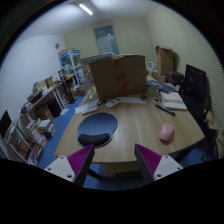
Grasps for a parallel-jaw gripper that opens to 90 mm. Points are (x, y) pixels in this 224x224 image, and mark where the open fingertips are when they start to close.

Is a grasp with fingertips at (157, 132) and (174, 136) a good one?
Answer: Yes

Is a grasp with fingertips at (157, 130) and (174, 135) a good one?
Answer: Yes

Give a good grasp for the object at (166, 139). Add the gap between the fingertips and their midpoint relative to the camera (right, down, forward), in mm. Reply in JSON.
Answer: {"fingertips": [[157, 131], [174, 135]], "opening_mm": 88, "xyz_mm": [241, 98, 328]}

